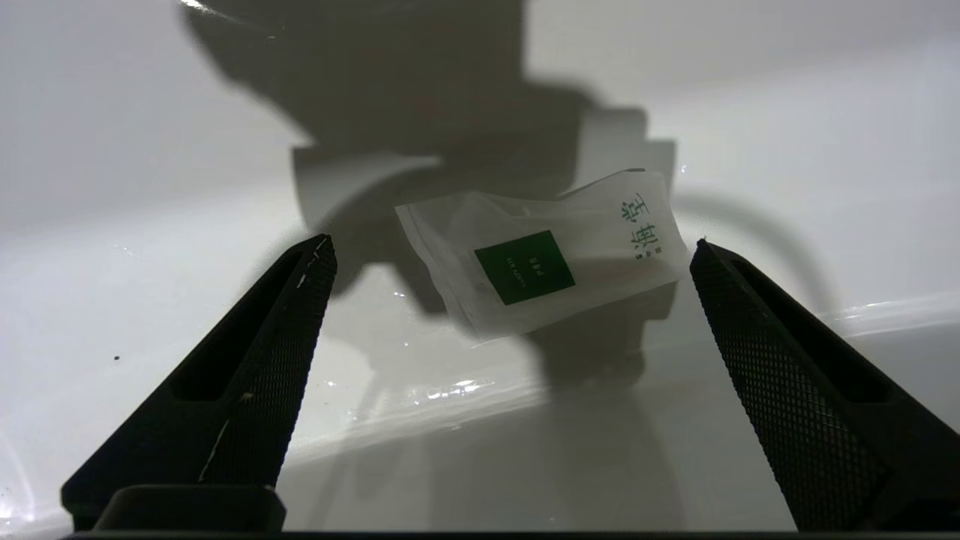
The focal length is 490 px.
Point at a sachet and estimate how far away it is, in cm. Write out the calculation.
Location: (543, 259)
Endpoints: (431, 276), (675, 222)
Size in pixels = sqrt((675 - 431)^2 + (276 - 222)^2) = 250 px
Physical size: about 8.9 cm
Distance = focal length * physical size / size in pixels = 490 * 8.9 / 250 = 17.4 cm
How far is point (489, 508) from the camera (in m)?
0.192
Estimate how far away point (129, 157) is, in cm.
16.0
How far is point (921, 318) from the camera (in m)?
0.210
